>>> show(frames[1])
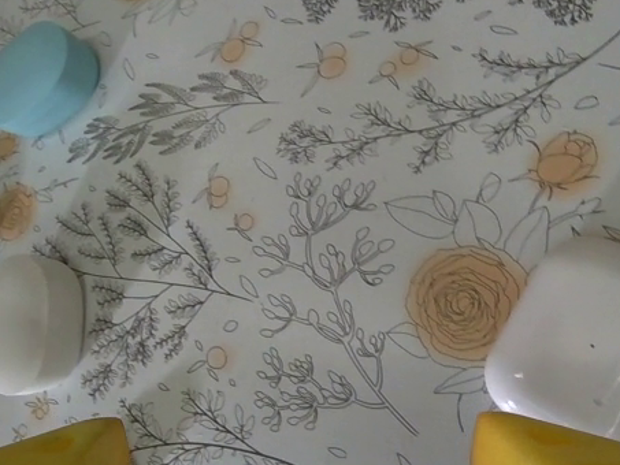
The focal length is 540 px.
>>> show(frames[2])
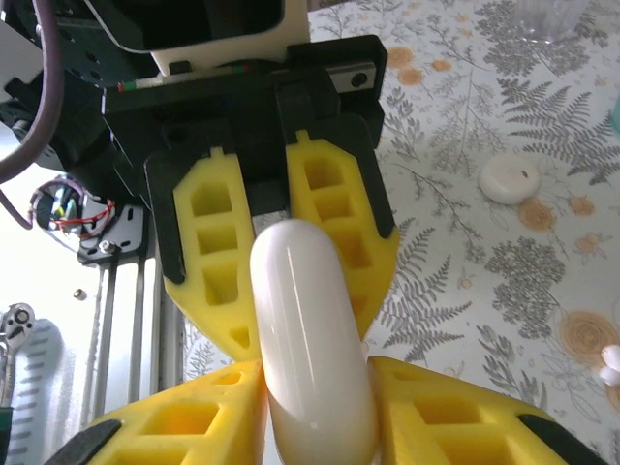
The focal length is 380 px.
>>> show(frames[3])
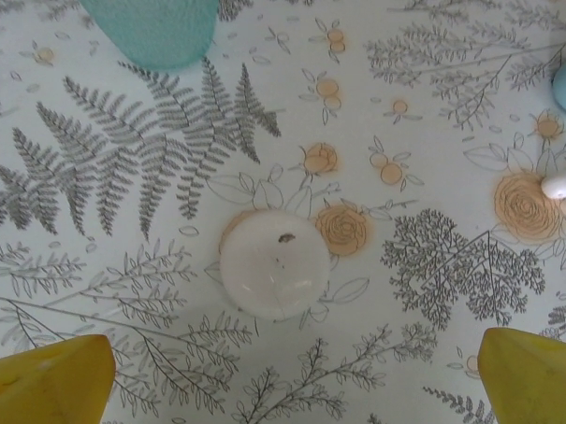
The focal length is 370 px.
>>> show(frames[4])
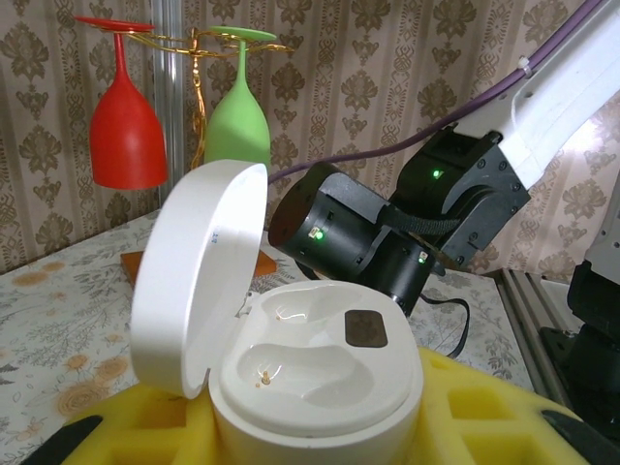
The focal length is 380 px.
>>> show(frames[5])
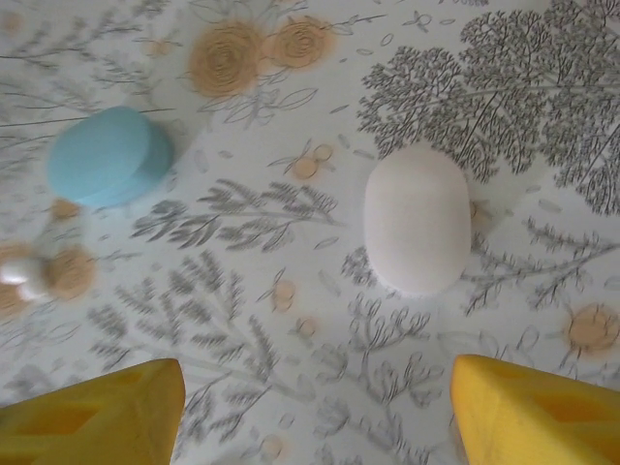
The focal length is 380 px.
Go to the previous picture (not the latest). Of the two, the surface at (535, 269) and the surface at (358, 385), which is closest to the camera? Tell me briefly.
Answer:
The surface at (358, 385) is nearer.
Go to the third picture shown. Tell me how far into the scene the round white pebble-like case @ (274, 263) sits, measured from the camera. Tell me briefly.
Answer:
Approximately 157 mm.
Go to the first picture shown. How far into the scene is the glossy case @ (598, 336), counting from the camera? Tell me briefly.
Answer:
Roughly 148 mm from the viewpoint.
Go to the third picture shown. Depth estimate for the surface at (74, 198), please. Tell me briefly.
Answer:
I'd estimate 181 mm.
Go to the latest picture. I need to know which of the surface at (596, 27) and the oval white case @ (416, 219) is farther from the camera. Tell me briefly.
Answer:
The surface at (596, 27), it's more distant.
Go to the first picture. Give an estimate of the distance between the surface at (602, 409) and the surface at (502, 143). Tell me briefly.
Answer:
The distance is about 89 mm.
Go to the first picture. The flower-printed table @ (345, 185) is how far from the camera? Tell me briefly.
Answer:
It's about 202 mm away.
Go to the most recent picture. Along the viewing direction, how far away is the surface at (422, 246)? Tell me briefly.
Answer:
143 mm.
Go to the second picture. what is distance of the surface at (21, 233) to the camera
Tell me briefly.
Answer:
Around 414 mm.
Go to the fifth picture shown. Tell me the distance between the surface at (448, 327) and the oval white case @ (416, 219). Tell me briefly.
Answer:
It's about 52 mm.
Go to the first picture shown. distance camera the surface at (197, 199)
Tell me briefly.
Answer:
The camera is 225 mm from the surface at (197, 199).
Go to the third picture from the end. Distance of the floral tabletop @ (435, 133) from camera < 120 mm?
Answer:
nope
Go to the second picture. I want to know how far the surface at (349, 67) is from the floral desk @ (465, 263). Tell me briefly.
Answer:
Around 234 mm, point to point.
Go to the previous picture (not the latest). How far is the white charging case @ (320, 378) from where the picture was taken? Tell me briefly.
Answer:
66 mm, roughly.
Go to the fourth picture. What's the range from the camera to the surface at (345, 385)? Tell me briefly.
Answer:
It's 64 mm away.
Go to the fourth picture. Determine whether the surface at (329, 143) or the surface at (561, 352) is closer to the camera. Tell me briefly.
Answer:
The surface at (561, 352) is in front.
